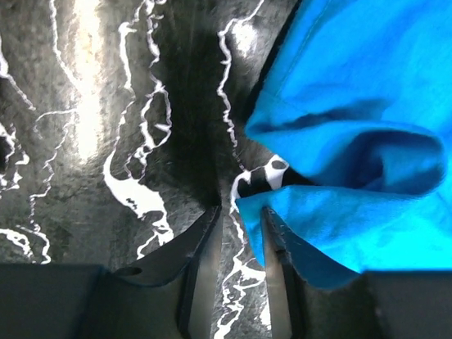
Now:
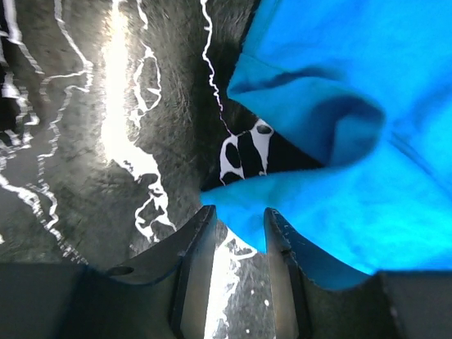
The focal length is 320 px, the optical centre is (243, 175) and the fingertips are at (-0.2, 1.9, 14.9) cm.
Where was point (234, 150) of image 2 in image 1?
[246, 184]
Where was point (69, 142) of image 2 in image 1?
[65, 180]
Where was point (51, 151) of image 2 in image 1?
[45, 191]
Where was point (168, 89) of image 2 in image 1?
[179, 125]
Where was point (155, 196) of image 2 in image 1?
[159, 232]
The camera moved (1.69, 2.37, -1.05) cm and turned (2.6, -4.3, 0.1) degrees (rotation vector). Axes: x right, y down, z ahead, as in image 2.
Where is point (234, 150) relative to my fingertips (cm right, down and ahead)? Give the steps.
In image 1: (246, 184)
Lens distortion: small
With the camera's turn undone = (246, 184) rotated by (-2.6, 4.3, -0.1) degrees = (270, 199)
Parallax in y = 199 - 150 = 49 px
Pixels from centre = 199 - 175 = 24 px
Depth = (focal length * move down - pixels from centre * move ahead) / parallax = (320 * 2.37 - 24 * (-1.05)) / 49 = (758.4 - (-25.2)) / 49 = 783.6 / 49 = 16.0 cm
Right of the camera = (x - centre x) * depth / focal length = (234 - 243) * 16.0 / 320 = -0.5 cm
Down from the camera = (y - centre y) * depth / focal length = (150 - 175) * 16.0 / 320 = -1.2 cm
Offset = (right, down, depth) - fingertips = (-0.5, -1.2, 16.0) - (-0.2, 1.9, 14.9) = (-0.3, -3.1, 1.1) cm
Would the fingertips close on that exact spot? no
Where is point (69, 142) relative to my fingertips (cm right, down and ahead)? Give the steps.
In image 1: (65, 180)
Lens distortion: small
With the camera's turn undone = (65, 180) rotated by (-2.6, 4.3, -0.1) degrees = (95, 194)
Parallax in y = 194 - 142 = 52 px
Pixels from centre = 194 - 175 = 19 px
Depth = (focal length * move down - pixels from centre * move ahead) / parallax = (320 * 2.37 - 19 * (-1.05)) / 52 = (758.4 - (-19.95)) / 52 = 778.35 / 52 = 15.0 cm
Right of the camera ≈ -8.3 cm
Down from the camera ≈ -1.6 cm
Offset = (right, down, depth) - fingertips = (-8.3, -1.6, 15.0) - (-0.2, 1.9, 14.9) = (-8.1, -3.5, 0.1) cm
Would the fingertips close on that exact spot? no
